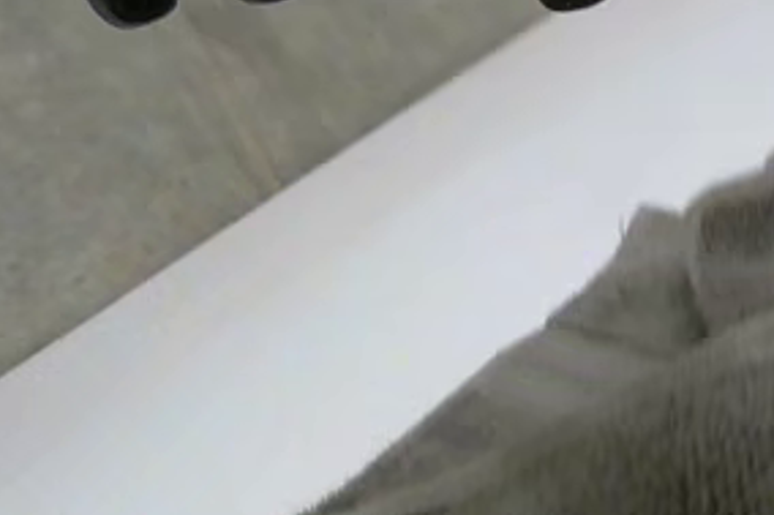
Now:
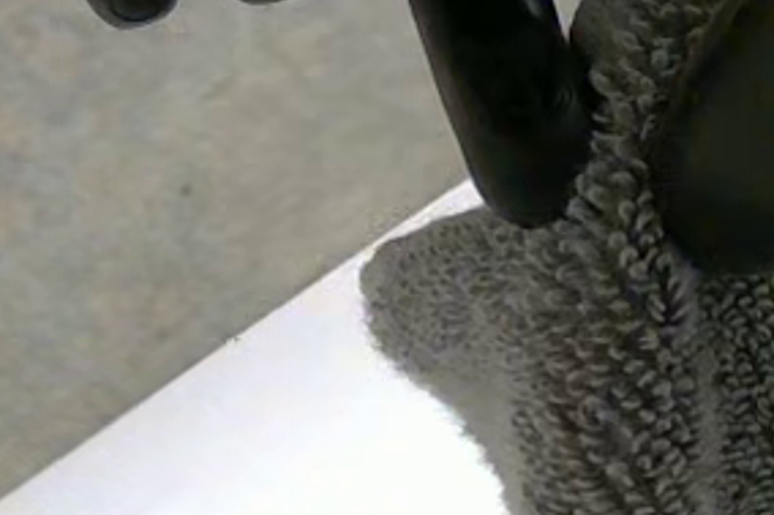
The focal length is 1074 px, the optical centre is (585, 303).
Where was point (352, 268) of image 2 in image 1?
[82, 334]
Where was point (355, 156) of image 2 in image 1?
[85, 206]
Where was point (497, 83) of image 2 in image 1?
moved
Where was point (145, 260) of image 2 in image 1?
out of view
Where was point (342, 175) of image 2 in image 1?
[69, 228]
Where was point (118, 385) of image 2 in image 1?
out of view
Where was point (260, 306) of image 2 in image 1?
out of view
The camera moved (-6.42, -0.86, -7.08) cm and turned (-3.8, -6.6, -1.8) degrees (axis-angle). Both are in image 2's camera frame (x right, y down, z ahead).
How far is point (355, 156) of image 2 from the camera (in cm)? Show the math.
In image 1: (85, 206)
Lens distortion: small
Without the rotation = (85, 206) rotated by (3.8, 6.6, 1.8) degrees = (229, 126)
Parallax in x = 229 - 355 = -126 px
Pixels from centre = 229 - 585 = -356 px
Depth = (focal length · move right - pixels from centre · move ahead) / parallax = (1074 · (-6.42) - (-356) · (-7.08)) / (-126) = (-6895.08 - 2520.48) / (-126) = -9415.56 / (-126) = 74.7 cm
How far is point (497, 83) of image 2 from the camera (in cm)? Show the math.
In image 1: it moved, so can't triangulate
Estimated depth ≈ 11.0 cm
